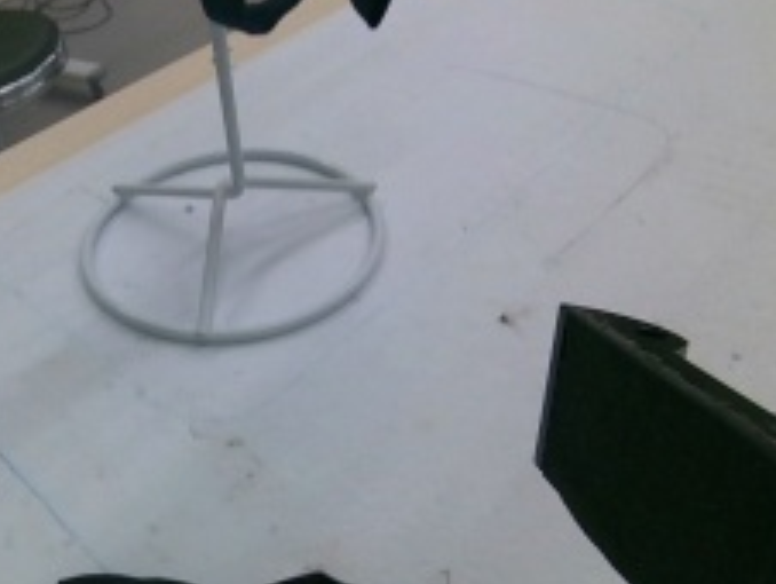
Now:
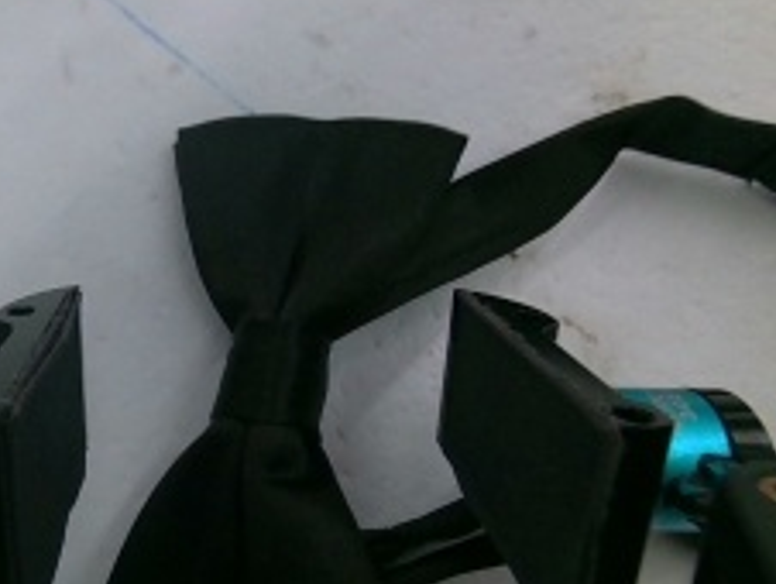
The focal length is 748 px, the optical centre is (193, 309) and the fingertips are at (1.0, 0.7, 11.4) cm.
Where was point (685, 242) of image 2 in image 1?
out of view
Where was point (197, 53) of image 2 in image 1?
[84, 534]
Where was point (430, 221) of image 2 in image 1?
out of view
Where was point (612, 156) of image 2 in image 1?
out of view
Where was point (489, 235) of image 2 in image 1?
out of view
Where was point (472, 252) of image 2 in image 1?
out of view
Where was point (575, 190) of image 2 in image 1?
out of view
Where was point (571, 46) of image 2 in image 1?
[296, 537]
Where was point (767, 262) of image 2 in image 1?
out of view
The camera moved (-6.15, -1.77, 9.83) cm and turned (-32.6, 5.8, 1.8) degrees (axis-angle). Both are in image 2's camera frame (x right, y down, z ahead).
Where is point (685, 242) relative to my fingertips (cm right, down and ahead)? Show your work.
In image 1: out of view, so can't triangulate
Depth ≈ 12.5 cm
Right of the camera = (x - centre x) · depth / focal length = (685 - 193) · 12.5 / 748 = 8.2 cm
Down from the camera = (y - centre y) · depth / focal length = (242 - 309) · 12.5 / 748 = -1.1 cm
Offset = (right, down, depth) - fingertips = (8.2, -1.1, 12.5) - (1.0, 0.7, 11.4) = (7.2, -1.8, 1.1) cm
Would closing now pinch that exact spot? no
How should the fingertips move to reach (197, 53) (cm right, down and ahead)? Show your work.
In image 1: (84, 534)
Lens distortion: small
Corrected for the turn = (84, 534) rotated by (32.6, -5.8, -1.8) degrees = (4, 101)
Disparity in x = 4 - 197 = -193 px
Pixels from centre = 4 - 193 = -189 px
Depth = (focal length · move right - pixels from centre · move ahead) / disparity = (748 · (-6.15) - (-189) · 9.83) / (-193) = (-4600.2 - (-1857.87)) / (-193) = -2742.33 / (-193) = 14.2 cm
Right of the camera = (x - centre x) · depth / focal length = (197 - 193) · 14.2 / 748 = 0.1 cm
Down from the camera = (y - centre y) · depth / focal length = (53 - 309) · 14.2 / 748 = -4.9 cm
Offset = (right, down, depth) - fingertips = (0.1, -4.9, 14.2) - (1.0, 0.7, 11.4) = (-0.9, -5.6, 2.8) cm
Would closing now pinch that exact spot? no
